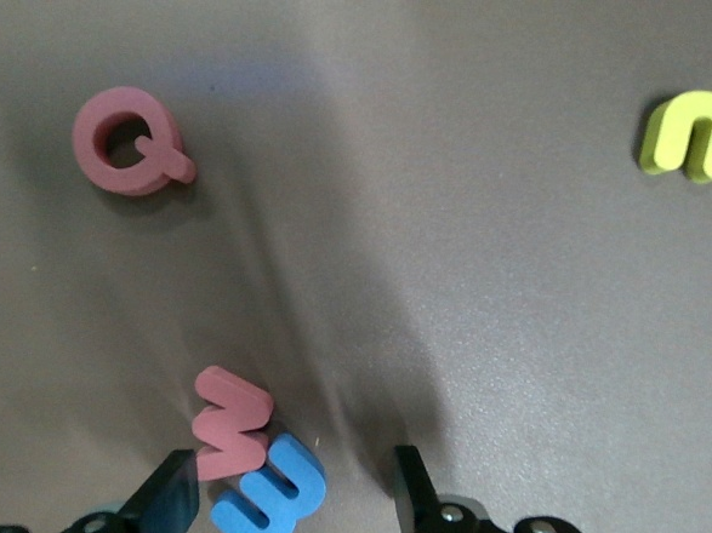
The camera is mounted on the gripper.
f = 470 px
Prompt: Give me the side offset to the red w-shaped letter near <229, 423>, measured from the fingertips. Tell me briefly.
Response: Roughly 2.0 cm left.

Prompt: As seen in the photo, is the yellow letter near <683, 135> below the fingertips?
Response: No.

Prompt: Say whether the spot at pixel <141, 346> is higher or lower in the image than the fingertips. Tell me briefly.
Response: In the image, the spot at pixel <141, 346> appears higher than the fingertips.

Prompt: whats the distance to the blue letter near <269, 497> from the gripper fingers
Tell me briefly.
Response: 1.8 cm, roughly.

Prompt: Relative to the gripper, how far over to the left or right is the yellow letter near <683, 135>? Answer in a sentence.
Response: That's 11.7 cm right.

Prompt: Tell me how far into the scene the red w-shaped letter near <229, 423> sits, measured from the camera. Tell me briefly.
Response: Looks like 14.8 cm.

